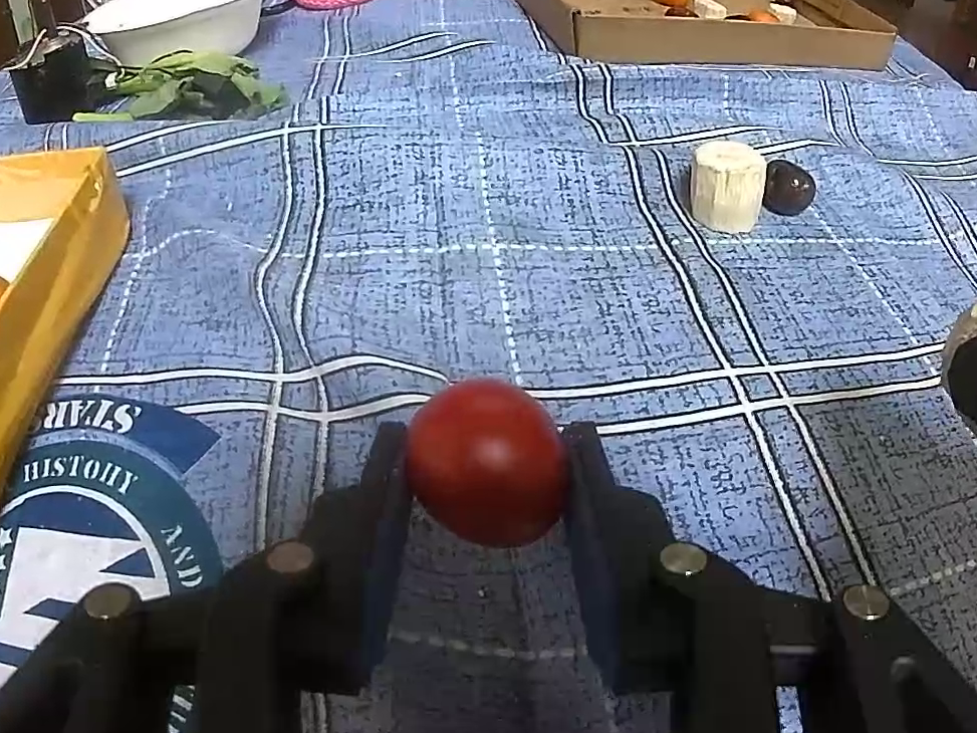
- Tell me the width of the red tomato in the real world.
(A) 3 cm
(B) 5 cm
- A
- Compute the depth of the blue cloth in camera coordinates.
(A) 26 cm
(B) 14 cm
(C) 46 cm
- A
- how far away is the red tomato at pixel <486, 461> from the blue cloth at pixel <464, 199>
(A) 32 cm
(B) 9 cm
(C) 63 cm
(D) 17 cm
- D
